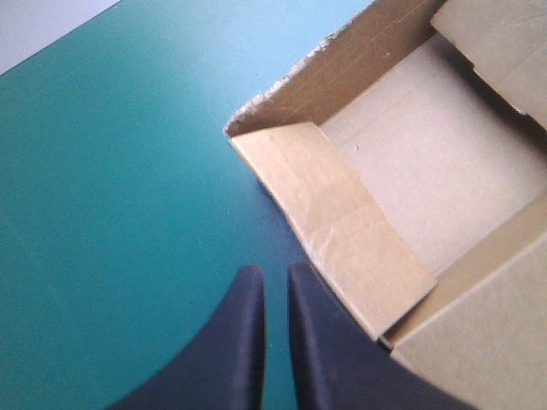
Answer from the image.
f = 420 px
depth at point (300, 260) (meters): 0.378
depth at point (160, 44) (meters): 0.459
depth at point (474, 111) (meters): 0.366
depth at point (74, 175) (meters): 0.442
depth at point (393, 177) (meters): 0.365
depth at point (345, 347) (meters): 0.076
